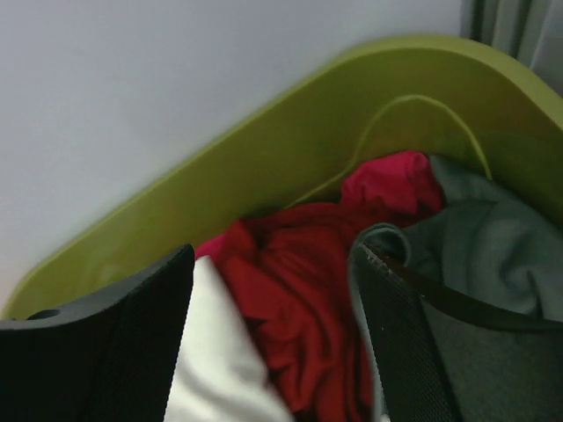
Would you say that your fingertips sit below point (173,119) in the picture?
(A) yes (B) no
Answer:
(A) yes
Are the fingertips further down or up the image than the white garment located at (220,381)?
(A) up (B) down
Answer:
(A) up
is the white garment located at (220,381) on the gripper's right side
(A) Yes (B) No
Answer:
(B) No
